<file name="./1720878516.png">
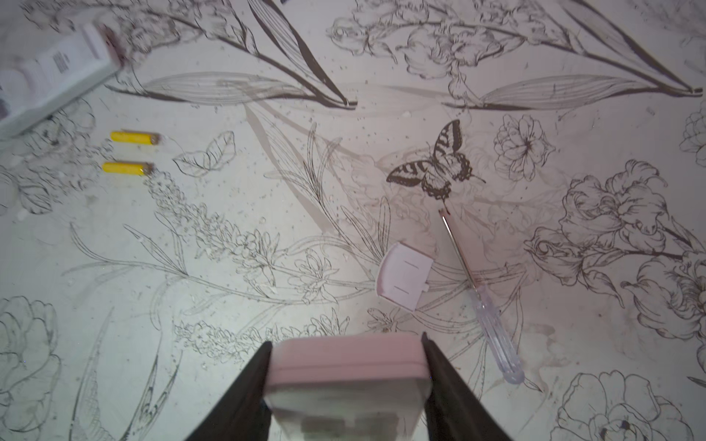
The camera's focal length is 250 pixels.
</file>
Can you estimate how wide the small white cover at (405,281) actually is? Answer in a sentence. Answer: I'd estimate 1.8 in.
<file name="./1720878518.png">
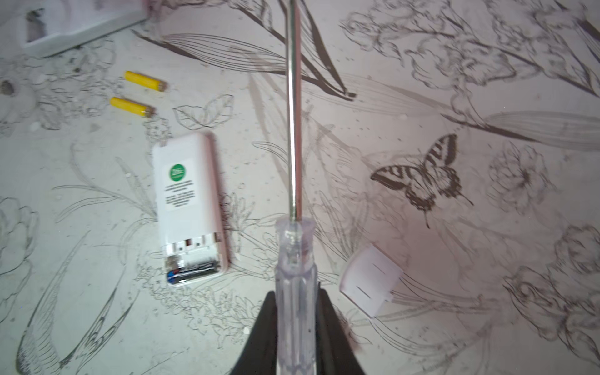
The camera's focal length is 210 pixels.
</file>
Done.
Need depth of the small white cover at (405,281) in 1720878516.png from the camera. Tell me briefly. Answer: Looks like 8.8 in.
